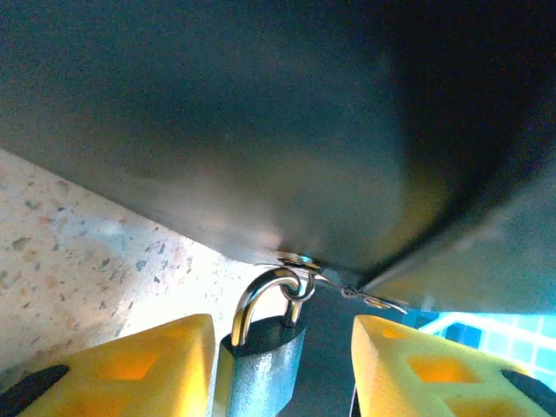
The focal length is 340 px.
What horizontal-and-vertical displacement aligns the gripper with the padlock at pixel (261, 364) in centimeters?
left by 0.5cm and down by 0.0cm
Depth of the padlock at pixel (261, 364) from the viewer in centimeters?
roughly 8.4cm
